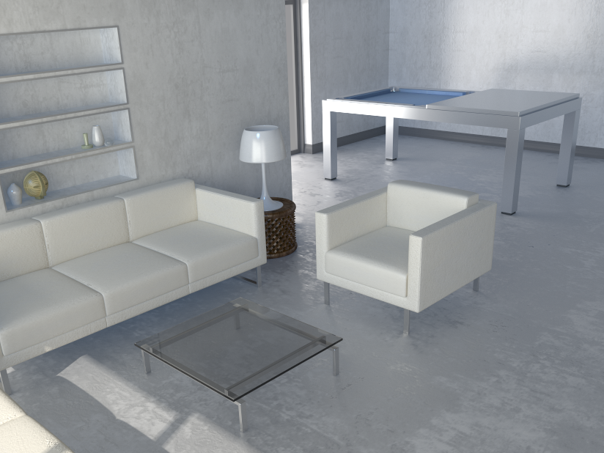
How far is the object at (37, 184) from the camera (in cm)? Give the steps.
Endpoints: (36, 170), (36, 198)
True size ≈ 17.5 cm
Size in pixels = 198 - 170 = 28 px
Focal length ≈ 650 px
Depth = focal length × true size / size in pixels = 650 × 17.5 / 28 = 406.2 cm
